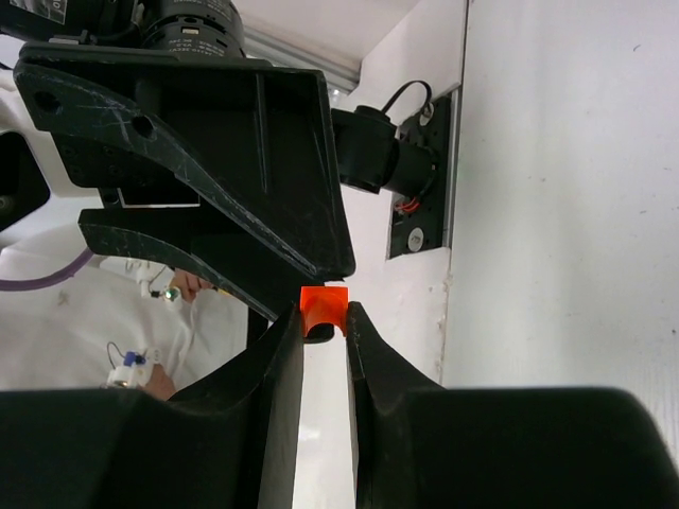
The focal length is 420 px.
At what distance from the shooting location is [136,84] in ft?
0.475

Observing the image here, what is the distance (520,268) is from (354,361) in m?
0.327

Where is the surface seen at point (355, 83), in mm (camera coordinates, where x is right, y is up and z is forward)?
(27, 328, 784)

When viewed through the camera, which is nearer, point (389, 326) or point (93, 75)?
point (93, 75)

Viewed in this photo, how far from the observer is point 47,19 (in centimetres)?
18.8

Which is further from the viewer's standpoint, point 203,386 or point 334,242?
point 334,242

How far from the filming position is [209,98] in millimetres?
154

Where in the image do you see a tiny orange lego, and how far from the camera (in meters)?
(324,303), 0.142 meters

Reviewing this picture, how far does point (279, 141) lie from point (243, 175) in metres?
0.023

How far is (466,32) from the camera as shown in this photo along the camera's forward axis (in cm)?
51.5

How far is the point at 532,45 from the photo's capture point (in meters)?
0.413

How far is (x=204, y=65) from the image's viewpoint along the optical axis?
0.477ft

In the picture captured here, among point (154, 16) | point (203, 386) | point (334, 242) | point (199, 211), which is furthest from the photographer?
point (154, 16)

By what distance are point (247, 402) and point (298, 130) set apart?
0.119 m

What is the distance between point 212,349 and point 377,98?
2.308ft

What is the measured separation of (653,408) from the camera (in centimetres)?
26.5

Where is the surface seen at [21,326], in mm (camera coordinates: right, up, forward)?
(-681, -145, 882)

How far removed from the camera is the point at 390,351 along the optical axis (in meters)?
0.098
